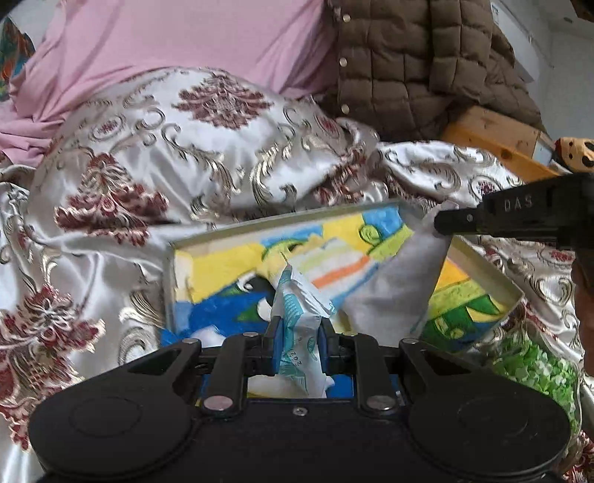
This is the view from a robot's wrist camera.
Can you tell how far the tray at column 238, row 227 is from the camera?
334 millimetres

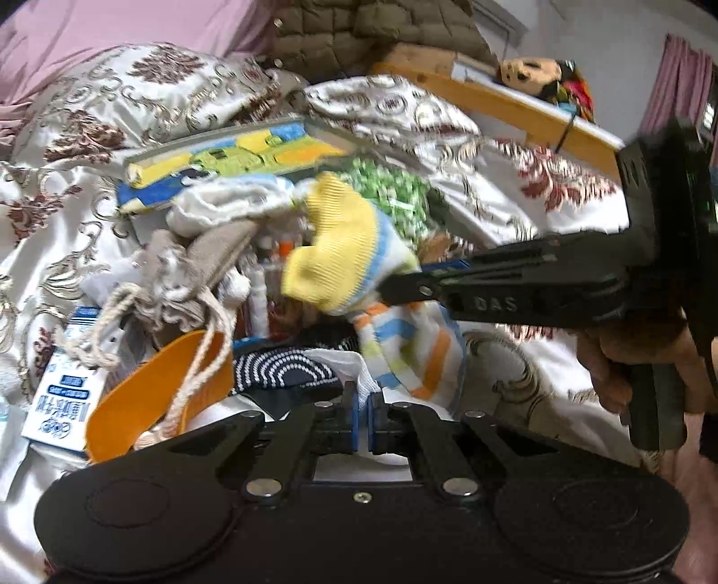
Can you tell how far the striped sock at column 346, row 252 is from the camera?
174 millimetres

